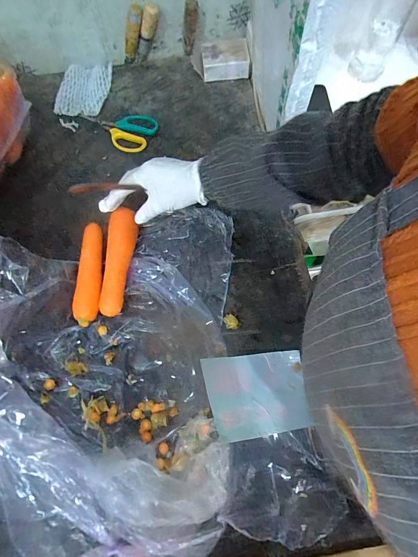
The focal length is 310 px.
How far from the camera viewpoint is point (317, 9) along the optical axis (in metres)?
0.350

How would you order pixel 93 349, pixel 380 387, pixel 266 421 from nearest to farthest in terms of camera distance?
pixel 380 387, pixel 266 421, pixel 93 349

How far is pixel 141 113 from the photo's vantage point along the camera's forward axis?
610 mm

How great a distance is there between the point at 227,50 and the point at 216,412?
64.1 centimetres

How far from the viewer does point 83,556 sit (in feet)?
0.994

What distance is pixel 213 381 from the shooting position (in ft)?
1.265

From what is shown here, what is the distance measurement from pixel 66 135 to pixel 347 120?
0.503 meters

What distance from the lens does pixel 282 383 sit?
412mm

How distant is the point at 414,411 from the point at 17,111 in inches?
23.75

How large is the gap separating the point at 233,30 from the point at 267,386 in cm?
65.8

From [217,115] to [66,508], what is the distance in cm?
63.3

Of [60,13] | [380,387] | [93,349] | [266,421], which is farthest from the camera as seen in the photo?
[60,13]

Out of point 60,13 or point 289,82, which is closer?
point 289,82

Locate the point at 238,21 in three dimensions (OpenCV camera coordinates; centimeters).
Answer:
(5.6, -48.8, 61.4)

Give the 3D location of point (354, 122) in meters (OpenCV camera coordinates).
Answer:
(0.152, -0.161, 0.331)

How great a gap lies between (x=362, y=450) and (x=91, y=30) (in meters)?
0.786

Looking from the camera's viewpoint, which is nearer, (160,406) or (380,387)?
(380,387)

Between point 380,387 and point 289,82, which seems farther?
point 289,82

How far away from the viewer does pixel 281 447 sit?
1.269 ft

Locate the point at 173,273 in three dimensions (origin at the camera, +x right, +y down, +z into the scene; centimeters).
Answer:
(-5.4, -0.6, 47.6)

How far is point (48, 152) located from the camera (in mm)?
585

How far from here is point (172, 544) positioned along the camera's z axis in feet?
0.982

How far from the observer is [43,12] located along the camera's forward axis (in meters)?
0.573
